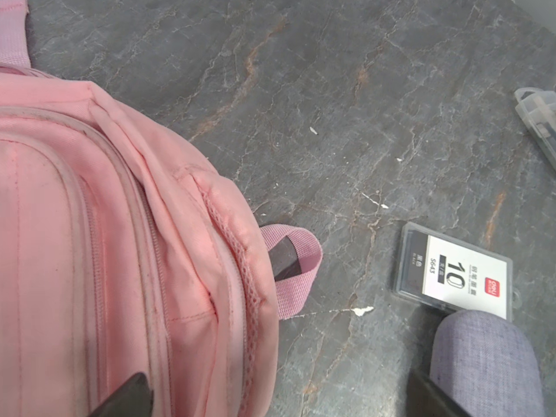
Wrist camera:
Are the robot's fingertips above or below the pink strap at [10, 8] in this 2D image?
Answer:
below
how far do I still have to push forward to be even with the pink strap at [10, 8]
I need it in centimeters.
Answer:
26.3cm
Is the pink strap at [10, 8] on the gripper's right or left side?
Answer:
left
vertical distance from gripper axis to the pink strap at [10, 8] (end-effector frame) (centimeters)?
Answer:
12.9cm up
